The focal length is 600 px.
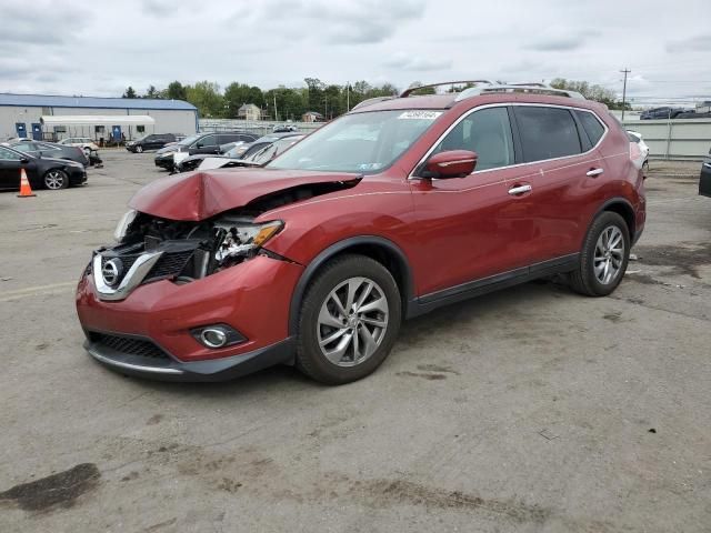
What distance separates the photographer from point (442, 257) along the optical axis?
4020 millimetres

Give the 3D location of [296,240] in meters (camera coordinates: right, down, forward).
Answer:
(-0.33, -0.14, 3.28)

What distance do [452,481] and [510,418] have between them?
0.71 m

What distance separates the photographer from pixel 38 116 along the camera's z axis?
70188mm

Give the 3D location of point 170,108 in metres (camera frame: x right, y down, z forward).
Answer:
(-24.35, -20.84, 78.81)

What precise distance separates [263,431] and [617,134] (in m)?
4.34

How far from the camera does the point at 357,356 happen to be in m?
3.67

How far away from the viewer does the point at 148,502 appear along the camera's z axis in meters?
2.57

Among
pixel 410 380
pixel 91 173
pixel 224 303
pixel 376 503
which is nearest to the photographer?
pixel 376 503

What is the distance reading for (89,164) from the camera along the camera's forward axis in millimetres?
27297

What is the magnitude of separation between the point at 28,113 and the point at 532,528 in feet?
262

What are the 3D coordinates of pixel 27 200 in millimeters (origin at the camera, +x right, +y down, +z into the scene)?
(-8001, -1611, 14594)

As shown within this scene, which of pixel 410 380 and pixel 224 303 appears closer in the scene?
pixel 224 303

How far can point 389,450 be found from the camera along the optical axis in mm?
2949

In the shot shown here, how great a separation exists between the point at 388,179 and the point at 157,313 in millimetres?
1626

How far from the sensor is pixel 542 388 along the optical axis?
11.9 ft

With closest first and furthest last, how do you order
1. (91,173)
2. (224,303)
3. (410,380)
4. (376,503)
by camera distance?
(376,503), (224,303), (410,380), (91,173)

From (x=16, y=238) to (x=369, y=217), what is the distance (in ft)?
25.1

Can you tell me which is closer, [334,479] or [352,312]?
[334,479]

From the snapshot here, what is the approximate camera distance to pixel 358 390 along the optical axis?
3598 millimetres

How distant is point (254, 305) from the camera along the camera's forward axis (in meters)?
3.20

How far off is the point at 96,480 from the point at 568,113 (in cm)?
455

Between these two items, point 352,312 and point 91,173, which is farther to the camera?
point 91,173
